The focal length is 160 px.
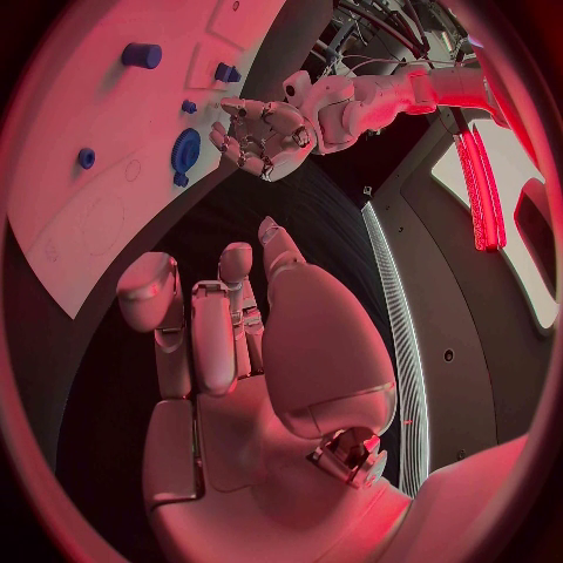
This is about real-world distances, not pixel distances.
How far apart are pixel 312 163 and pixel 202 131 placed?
2.780 metres

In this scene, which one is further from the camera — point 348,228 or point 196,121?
point 348,228

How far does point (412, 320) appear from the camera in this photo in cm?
113.9

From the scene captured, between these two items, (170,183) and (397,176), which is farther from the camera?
(397,176)

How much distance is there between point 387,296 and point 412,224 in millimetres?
859

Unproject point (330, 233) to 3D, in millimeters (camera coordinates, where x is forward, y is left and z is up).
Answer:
(1452, -516, 368)

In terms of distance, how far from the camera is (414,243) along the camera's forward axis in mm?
1407

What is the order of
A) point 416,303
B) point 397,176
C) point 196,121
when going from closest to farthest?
point 196,121, point 416,303, point 397,176

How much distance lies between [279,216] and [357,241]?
1.148 meters

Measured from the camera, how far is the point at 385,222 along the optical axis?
2030mm

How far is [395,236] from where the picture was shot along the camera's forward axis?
68.31 inches

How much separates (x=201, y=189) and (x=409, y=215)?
238.6cm

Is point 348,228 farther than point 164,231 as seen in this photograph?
Yes

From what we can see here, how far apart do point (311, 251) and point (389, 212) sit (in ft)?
6.083

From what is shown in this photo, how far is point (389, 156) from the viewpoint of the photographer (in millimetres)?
2103

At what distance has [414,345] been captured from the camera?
39.40 inches

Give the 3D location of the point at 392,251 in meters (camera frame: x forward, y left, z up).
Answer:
(1.710, -1.494, 0.310)

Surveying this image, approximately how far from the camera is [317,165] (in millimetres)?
2511

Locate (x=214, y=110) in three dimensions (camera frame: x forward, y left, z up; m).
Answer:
(0.203, 0.111, 0.241)

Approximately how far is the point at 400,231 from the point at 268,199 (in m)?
1.789

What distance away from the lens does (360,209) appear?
8.961ft

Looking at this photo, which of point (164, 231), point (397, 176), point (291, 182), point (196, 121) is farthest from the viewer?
point (397, 176)

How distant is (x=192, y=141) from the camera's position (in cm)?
18.6
